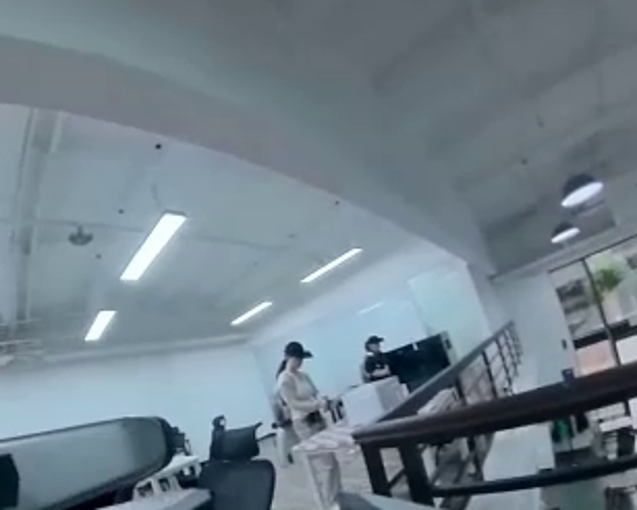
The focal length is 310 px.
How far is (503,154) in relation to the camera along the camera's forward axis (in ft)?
15.167

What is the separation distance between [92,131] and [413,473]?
3.028 metres

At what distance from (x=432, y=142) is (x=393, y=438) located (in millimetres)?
4021

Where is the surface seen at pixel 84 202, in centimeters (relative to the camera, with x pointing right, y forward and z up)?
(-230.5, 270.3, 65.0)

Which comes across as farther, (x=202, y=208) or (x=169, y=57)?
(x=202, y=208)

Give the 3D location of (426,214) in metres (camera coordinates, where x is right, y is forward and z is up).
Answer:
(0.884, 2.618, 0.348)

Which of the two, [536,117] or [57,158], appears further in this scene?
[536,117]

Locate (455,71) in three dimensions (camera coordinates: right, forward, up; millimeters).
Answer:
(1426, 3132, 1945)

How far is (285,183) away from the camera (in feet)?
12.914

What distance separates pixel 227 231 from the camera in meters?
4.368

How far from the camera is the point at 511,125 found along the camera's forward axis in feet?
13.423

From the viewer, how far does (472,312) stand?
456.9 centimetres

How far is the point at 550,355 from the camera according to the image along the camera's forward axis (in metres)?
5.594

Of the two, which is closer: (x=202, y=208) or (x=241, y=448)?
(x=241, y=448)

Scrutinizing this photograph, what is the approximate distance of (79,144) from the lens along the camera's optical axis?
85.93 inches

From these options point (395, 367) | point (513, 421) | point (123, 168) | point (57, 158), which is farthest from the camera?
point (395, 367)

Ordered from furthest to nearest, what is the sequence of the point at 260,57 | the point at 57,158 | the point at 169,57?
the point at 57,158, the point at 260,57, the point at 169,57

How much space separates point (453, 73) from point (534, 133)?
2095 mm

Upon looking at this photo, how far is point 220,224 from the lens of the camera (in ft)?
13.734

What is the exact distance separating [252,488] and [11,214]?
3.106 m

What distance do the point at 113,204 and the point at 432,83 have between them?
11.615ft

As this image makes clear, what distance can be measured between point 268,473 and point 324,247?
4857 mm

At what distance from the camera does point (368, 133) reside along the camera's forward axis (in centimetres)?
219.4
